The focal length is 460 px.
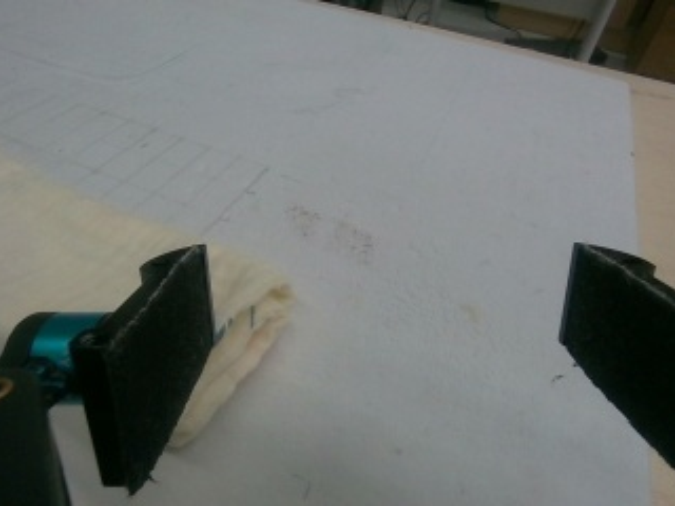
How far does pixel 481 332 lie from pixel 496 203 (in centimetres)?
9.0

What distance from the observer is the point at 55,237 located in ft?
0.609

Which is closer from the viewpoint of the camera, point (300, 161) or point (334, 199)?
point (334, 199)

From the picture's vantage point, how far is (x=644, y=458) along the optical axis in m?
0.157

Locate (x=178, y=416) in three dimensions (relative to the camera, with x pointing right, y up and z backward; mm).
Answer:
(-29, -30, -83)

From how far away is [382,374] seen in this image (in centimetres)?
17.1

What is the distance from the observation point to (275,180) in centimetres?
24.8

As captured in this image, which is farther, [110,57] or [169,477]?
[110,57]

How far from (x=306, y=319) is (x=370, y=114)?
17.2cm

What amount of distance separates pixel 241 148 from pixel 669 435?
0.240m

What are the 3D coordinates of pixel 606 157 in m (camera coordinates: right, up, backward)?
(0.173, 0.062, -0.293)

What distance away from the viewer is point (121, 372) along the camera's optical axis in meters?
0.065

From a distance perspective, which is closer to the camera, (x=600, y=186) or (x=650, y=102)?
(x=600, y=186)

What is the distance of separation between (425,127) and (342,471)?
0.223 metres

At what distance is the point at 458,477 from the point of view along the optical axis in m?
0.147

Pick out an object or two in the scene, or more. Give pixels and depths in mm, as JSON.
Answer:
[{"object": "cloth", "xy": [20, 262], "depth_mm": 175}]

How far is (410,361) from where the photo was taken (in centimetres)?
17.6

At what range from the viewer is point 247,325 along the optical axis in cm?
17.2
